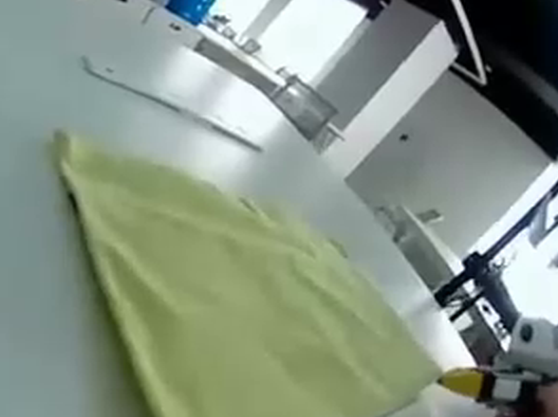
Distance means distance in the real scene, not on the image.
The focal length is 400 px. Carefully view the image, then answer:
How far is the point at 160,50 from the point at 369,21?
214.91 inches

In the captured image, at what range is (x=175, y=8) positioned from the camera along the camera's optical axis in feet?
8.155

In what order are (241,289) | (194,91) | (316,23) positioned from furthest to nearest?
(316,23) → (194,91) → (241,289)

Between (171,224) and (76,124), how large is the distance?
0.402 ft

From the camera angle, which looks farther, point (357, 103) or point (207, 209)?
point (357, 103)

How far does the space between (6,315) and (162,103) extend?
38.3cm

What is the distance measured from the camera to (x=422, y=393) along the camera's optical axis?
1.209 ft

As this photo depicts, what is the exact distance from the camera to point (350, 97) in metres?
4.563

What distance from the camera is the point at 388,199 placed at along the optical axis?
5324mm

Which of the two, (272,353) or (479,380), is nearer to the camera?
(272,353)

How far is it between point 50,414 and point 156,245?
0.380 feet

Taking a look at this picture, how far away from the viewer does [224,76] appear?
104.0cm

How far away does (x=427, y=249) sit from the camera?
2.321m

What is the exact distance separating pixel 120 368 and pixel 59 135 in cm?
17.1

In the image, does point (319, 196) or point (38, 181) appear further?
point (319, 196)

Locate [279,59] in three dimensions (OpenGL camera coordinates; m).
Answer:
(0.116, 2.295, -5.907)

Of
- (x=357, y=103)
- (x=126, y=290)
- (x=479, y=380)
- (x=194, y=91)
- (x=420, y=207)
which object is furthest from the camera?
(x=420, y=207)

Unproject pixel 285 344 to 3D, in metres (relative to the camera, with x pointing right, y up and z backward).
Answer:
(0.006, -0.078, -0.225)

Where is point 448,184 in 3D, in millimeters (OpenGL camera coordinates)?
(2245, 391, -4936)

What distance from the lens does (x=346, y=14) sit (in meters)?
5.624

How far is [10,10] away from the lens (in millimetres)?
404

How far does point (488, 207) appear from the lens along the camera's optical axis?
4614 millimetres

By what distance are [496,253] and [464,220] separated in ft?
13.710
